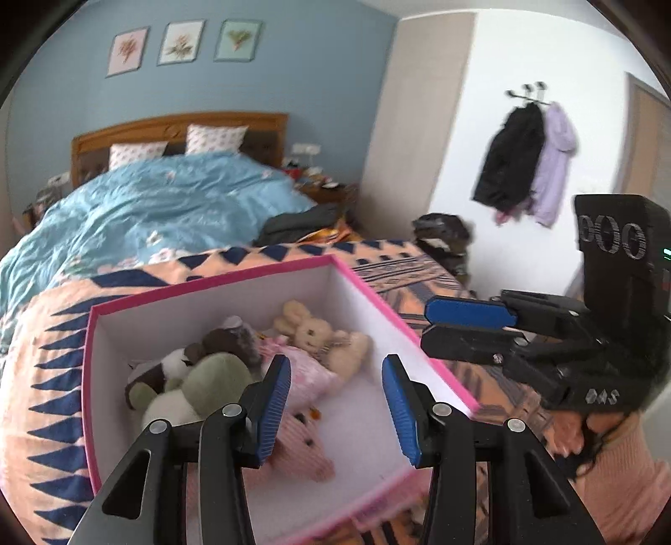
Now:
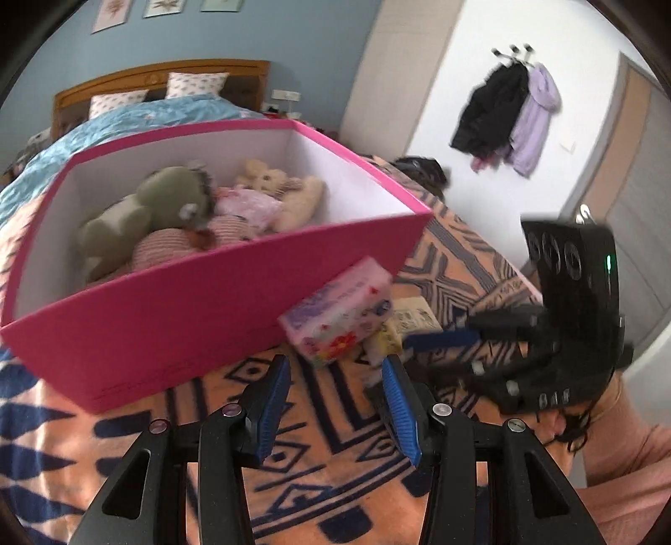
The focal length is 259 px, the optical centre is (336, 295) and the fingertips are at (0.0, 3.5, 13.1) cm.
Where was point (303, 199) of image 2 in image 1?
[350, 358]
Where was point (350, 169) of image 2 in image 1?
[396, 337]
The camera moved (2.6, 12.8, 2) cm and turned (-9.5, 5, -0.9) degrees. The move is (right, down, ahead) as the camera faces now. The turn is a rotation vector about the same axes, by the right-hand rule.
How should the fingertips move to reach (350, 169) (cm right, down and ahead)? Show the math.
In image 1: (396, 337)
Lens distortion: too large to triangulate
Estimated depth ≈ 23.9 cm
Right of the camera ≈ 1.4 cm
Down from the camera ≈ -12.7 cm
Offset = (right, down, depth) - fingertips = (1.4, -12.7, 23.9) - (0.0, 3.5, 13.1) = (1.4, -16.2, 10.8) cm
Is that point where the fingertips would close? no
